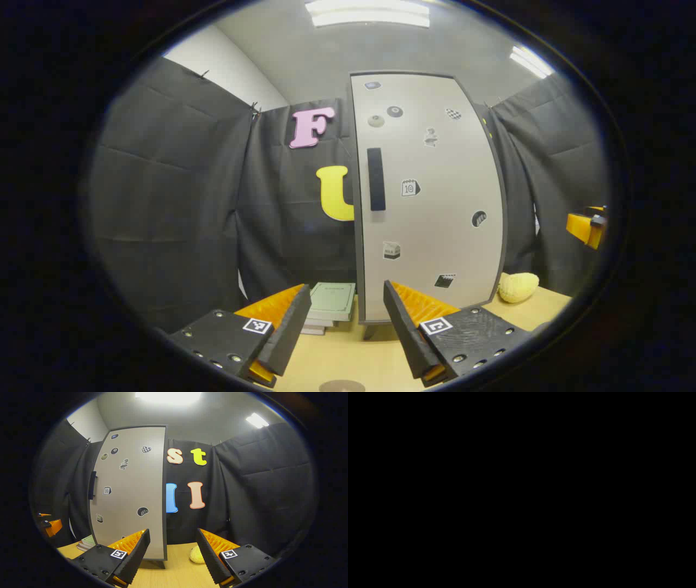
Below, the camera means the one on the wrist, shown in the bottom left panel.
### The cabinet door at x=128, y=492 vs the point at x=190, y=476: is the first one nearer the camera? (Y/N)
Y.

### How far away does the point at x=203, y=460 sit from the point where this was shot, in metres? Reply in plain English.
Looking through the camera, the point at x=203, y=460 is about 1.030 metres away.

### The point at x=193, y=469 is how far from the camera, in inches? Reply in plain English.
The z-distance from the camera to the point at x=193, y=469 is 38.9 inches.

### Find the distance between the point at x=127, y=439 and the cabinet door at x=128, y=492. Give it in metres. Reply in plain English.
Between the point at x=127, y=439 and the cabinet door at x=128, y=492, the distance is 0.318 metres.

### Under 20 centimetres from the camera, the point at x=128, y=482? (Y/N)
N.

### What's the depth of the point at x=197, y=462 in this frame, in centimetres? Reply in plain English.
The z-distance from the camera to the point at x=197, y=462 is 101.4 centimetres.

